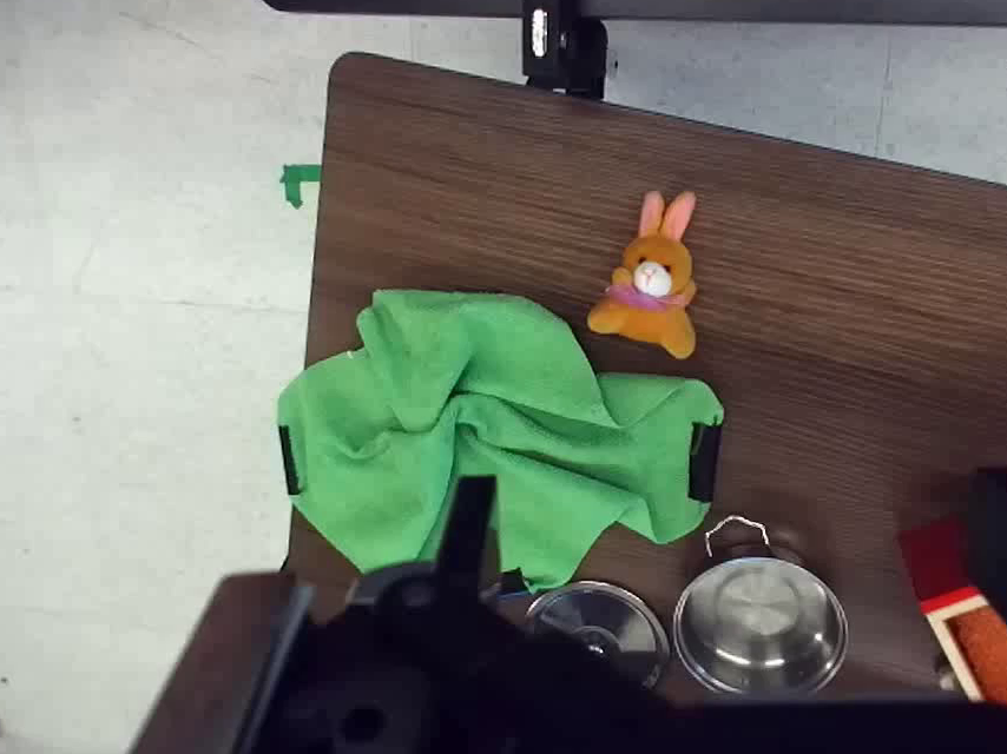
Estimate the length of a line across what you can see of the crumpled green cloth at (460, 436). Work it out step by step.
Actual size ≈ 27.4 cm
Edges: (276, 415), (706, 465)
Apparent size = √((706 - 276)² + (465 - 415)²) = 433 px
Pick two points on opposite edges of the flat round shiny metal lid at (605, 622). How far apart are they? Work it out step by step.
Actual size ≈ 8.9 cm
Edges: (545, 593), (669, 653)
Apparent size = √((669 - 545)² + (653 - 593)²) = 138 px
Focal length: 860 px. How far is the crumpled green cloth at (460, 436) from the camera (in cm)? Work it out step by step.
Depth = focal length · actual size / apparent size = 860 · 27.4 / 433 = 54.4 cm
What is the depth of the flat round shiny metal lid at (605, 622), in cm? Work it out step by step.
Depth = focal length · actual size / apparent size = 860 · 8.9 / 138 = 55.5 cm
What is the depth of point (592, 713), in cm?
8.9
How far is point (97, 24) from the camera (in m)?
1.191
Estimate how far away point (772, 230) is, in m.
0.462
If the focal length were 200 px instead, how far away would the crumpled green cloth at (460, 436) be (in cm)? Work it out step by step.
Depth = focal length · actual size / apparent size = 200 · 27.4 / 433 = 12.7 cm
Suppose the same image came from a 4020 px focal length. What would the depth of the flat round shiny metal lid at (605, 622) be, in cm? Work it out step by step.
Depth = focal length · actual size / apparent size = 4020 · 8.9 / 138 = 259.3 cm
